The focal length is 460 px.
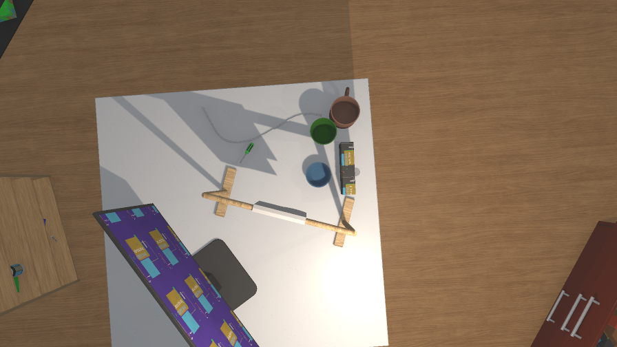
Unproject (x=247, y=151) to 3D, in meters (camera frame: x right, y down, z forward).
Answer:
(-0.197, -0.070, 1.476)

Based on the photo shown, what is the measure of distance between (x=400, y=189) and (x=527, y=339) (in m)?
0.93

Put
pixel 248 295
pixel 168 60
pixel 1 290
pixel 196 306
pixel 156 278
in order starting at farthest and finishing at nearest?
1. pixel 168 60
2. pixel 1 290
3. pixel 248 295
4. pixel 196 306
5. pixel 156 278

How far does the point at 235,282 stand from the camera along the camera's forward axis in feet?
4.83

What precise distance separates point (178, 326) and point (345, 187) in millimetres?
633

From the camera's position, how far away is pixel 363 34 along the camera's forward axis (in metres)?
2.19

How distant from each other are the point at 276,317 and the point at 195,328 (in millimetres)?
457

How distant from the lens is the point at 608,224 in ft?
6.89

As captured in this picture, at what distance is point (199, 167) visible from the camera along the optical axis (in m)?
1.49

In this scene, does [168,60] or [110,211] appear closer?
[110,211]

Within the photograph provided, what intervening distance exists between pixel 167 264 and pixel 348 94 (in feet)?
2.35

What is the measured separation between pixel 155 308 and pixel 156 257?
429mm

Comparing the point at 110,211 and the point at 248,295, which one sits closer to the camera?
the point at 110,211

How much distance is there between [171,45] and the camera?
2.18 m

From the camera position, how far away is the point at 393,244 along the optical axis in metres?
2.17

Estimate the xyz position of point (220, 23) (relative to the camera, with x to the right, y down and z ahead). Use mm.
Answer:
(-423, -719, 2184)

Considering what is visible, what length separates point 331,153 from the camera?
1490 millimetres

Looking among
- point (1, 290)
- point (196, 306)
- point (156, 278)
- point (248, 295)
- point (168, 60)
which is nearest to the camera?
point (156, 278)

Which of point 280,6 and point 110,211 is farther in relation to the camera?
point 280,6

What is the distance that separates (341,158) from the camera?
4.636 feet

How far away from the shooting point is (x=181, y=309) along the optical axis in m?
1.06

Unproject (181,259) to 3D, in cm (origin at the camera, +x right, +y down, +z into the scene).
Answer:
(-35.5, 24.2, 127.8)

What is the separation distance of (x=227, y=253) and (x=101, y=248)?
1003 millimetres
